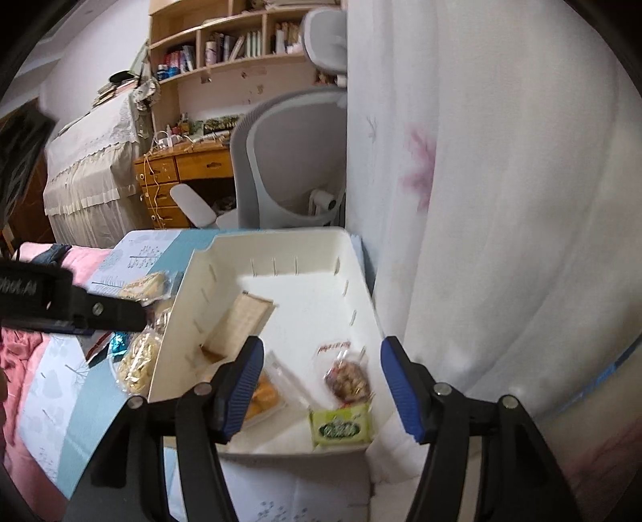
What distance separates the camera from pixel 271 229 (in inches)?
24.93

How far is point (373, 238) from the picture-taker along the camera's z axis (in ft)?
1.417

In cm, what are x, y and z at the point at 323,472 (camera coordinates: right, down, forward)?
(0.2, 22.1, 21.3)

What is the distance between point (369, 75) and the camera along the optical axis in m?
0.271

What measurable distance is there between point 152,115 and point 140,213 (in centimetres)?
67.3

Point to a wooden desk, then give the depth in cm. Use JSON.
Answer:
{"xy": [184, 168], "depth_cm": 107.8}

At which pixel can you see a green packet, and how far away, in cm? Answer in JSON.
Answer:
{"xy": [341, 427], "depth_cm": 23.5}

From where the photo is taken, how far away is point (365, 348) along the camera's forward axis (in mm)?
298

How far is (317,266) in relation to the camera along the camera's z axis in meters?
0.437

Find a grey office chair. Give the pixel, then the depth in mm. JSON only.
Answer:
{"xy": [289, 160], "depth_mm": 512}

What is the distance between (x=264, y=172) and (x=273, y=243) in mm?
193

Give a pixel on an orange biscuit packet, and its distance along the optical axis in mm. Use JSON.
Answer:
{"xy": [264, 394], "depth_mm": 243}

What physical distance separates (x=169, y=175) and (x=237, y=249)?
1.130 m

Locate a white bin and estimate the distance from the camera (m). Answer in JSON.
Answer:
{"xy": [281, 249], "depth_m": 0.409}

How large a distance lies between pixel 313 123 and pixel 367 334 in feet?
1.419

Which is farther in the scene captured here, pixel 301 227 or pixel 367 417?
pixel 301 227

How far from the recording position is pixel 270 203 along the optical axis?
0.561 m

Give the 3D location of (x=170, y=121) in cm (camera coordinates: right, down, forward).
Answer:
(-105.9, -108.3, 121.8)

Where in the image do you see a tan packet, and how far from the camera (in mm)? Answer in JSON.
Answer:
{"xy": [241, 326], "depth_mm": 341}

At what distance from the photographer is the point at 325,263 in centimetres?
43.6

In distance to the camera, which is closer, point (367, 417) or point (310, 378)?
point (367, 417)

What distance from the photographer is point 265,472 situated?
210 mm

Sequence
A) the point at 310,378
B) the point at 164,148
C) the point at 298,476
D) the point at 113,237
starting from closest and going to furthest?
the point at 298,476 → the point at 310,378 → the point at 164,148 → the point at 113,237
